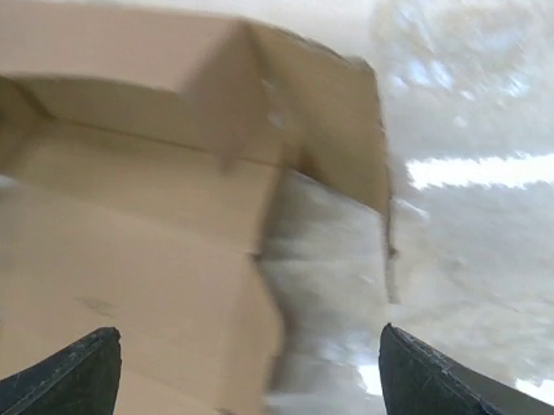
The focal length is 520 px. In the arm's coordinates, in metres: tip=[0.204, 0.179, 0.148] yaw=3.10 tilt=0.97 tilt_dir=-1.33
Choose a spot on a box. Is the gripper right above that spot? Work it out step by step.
Box: pixel (219, 92)
Spot straight below the gripper: (345, 318)
Offset right in the image ≈ -0.027 m
Offset up in the image ≈ 0.090 m
Image right, in the arm's axes = (cos(yaw), sin(yaw)) = (cos(3.10), sin(3.10)) = (-0.999, 0.042)
Image up, in the arm's axes = (-sin(yaw), cos(yaw)) = (-0.042, -0.999)
Move = offset right * image right + offset up * image up = -0.027 * (-0.999, 0.042) + 0.090 * (-0.042, -0.999) = (0.023, -0.091) m
New position = tip + move = (0.204, 0.179) + (0.023, -0.091) = (0.227, 0.088) m
Distance to move = sqrt(0.023^2 + (-0.091)^2) = 0.094 m
Lined up (within 0.02 m)? 0.094 >= 0.02, so no
